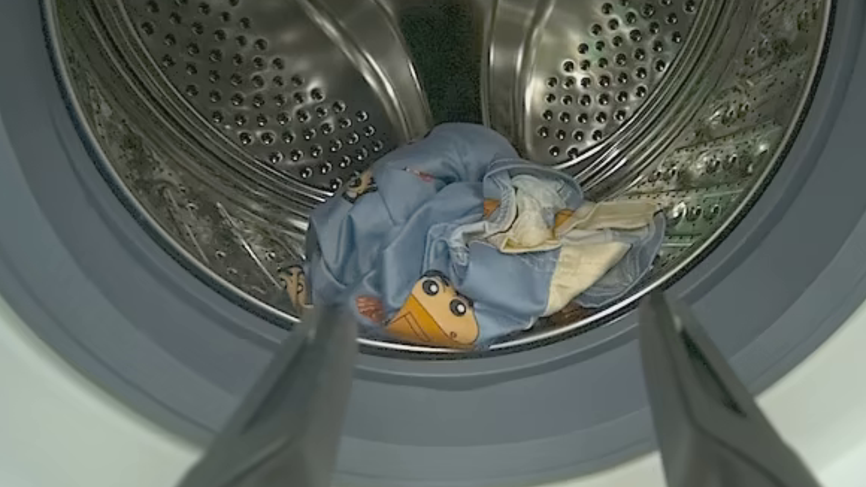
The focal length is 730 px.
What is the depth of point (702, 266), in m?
0.312
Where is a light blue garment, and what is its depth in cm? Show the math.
Position in the image: (409, 232)
Opposite edges: (430, 343), (521, 160)
Size in the image = √((521 - 430)² + (343 - 160)²) = 204 px
True size ≈ 10.5 cm
Depth = focal length · true size / size in the image = 730 · 10.5 / 204 = 37.6 cm
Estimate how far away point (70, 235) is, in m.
0.214
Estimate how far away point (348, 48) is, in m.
0.500
